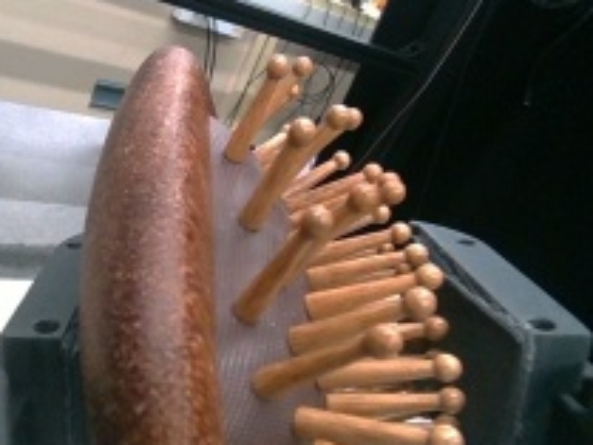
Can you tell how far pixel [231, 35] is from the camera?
Its depth is about 139 centimeters.
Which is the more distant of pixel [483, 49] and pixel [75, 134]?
That would be pixel [75, 134].
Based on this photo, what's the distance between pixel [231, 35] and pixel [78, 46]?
It's about 34 centimeters.
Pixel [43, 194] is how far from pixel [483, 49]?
Approximately 111 centimeters.
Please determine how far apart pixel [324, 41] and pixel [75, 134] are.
Straight line: 110 centimeters.
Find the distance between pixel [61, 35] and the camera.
120 centimeters.
